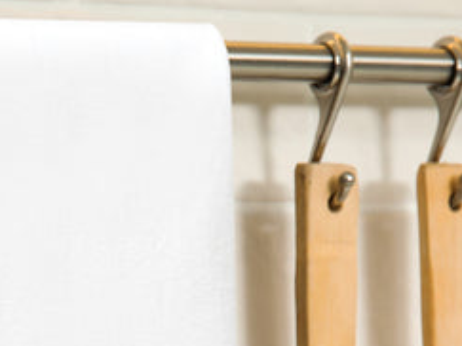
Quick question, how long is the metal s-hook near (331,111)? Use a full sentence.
At its longest, the metal s-hook near (331,111) measures roughly 3.0 inches.
